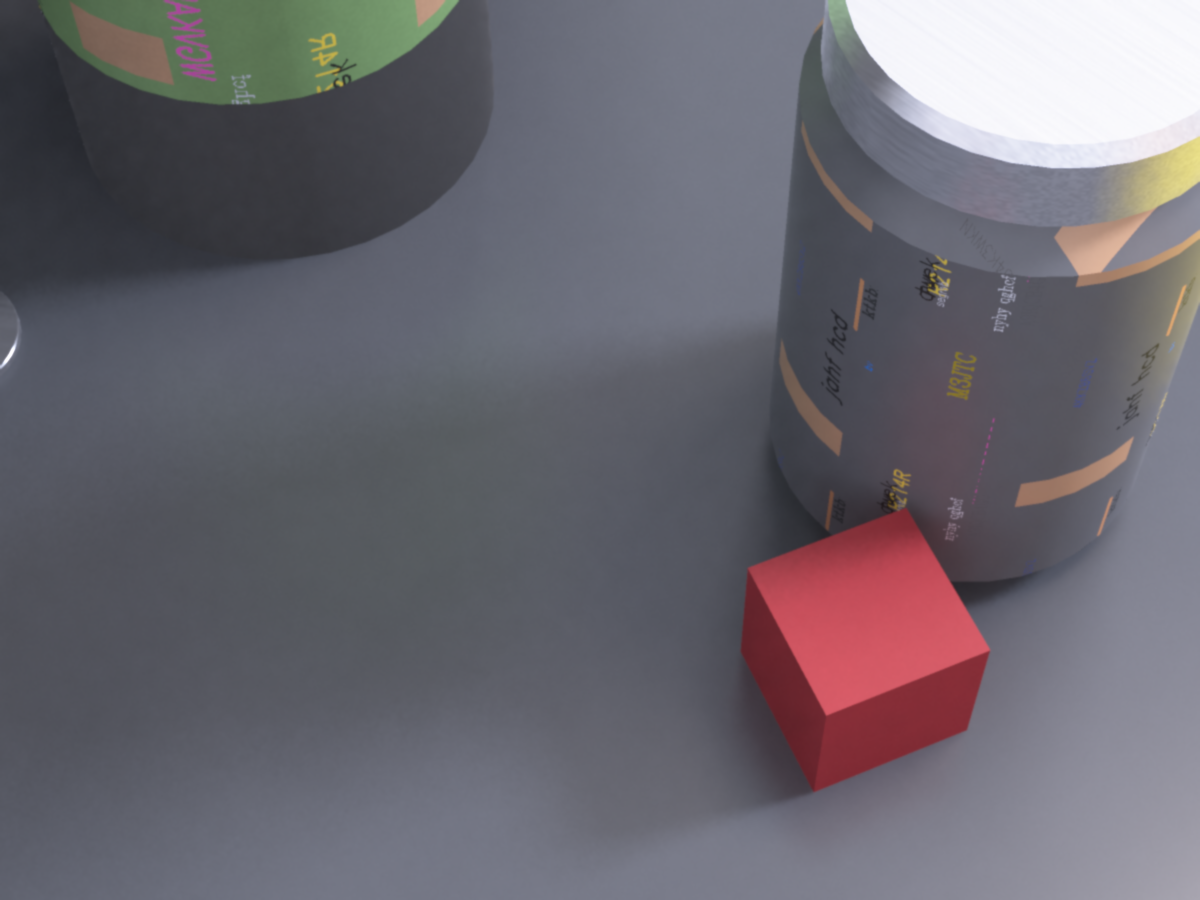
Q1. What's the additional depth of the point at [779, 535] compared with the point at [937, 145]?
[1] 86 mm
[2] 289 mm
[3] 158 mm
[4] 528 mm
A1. 1

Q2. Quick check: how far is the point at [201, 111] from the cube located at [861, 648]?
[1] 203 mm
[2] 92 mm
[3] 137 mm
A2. 3

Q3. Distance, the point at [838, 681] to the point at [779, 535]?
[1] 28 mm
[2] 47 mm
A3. 2

